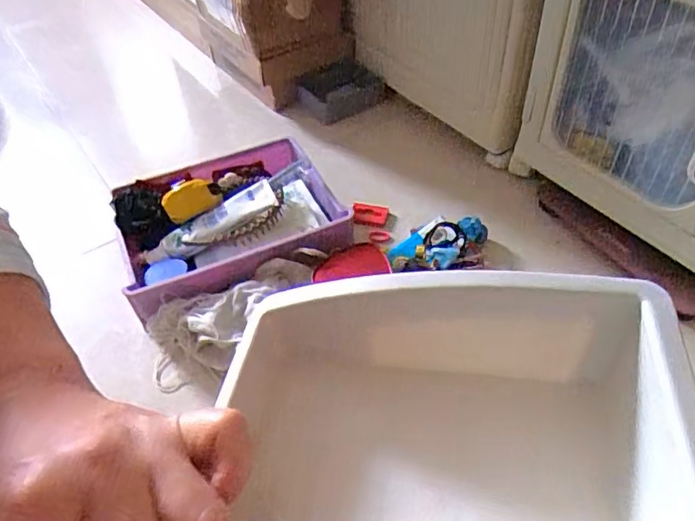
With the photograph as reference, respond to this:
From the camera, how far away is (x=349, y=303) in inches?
10.28

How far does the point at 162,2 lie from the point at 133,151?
2.520 feet

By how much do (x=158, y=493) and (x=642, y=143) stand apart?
558mm

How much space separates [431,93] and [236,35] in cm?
33.5

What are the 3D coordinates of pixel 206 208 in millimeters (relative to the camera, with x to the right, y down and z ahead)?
(-166, -62, 651)

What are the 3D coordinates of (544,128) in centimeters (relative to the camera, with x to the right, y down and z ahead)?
(26.5, -17.7, 70.4)

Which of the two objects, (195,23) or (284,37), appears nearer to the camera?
(284,37)

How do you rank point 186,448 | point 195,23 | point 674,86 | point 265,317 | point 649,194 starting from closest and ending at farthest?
1. point 186,448
2. point 265,317
3. point 674,86
4. point 649,194
5. point 195,23

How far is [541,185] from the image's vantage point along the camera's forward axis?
2.406 ft

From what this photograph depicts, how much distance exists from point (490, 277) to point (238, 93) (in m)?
0.928

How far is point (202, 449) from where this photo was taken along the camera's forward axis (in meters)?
0.221

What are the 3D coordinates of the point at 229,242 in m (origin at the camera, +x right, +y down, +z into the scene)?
(-0.134, -0.021, 0.632)

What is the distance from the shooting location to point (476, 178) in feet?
2.732

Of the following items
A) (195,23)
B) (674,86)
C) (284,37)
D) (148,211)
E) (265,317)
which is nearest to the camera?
(265,317)

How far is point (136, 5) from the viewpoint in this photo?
5.375ft

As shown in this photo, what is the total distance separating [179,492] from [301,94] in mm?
812

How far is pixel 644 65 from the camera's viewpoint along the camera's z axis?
533mm

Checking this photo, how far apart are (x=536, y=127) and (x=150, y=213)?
1.705ft

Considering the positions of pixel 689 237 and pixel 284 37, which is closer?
pixel 689 237

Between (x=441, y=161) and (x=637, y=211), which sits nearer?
(x=637, y=211)

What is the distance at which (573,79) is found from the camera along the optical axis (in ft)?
2.059

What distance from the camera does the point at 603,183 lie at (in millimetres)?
634

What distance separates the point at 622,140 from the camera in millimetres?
570
